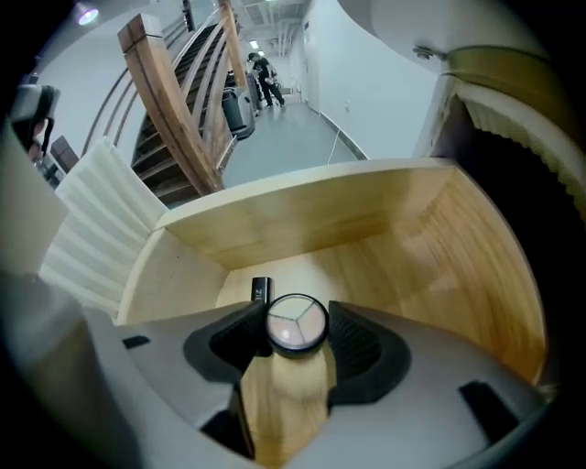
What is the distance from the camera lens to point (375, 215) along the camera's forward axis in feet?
0.42

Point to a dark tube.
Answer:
[261, 290]

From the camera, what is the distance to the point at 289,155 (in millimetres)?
1338

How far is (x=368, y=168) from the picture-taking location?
85 mm

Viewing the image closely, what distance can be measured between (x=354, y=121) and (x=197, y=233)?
1609 millimetres

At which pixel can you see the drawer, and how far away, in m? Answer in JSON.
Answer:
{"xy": [301, 215], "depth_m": 0.106}

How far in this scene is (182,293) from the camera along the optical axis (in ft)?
0.32

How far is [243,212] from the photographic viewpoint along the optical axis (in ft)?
0.29

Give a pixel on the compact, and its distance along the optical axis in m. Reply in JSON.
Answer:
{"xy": [296, 323], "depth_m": 0.091}

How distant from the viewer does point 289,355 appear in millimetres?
82

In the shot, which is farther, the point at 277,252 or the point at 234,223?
the point at 277,252

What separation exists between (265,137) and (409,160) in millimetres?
2092

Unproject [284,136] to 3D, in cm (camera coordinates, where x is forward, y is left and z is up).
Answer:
(164.2, 17.3, 133.3)

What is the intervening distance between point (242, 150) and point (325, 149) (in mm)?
1015

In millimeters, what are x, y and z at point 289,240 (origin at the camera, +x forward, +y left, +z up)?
(133, 7, -6)

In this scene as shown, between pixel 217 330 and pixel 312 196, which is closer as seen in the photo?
pixel 217 330

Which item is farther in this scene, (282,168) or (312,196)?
(282,168)

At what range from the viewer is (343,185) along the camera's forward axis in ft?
0.29

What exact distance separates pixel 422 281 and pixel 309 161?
134.0cm

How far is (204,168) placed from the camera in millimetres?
749
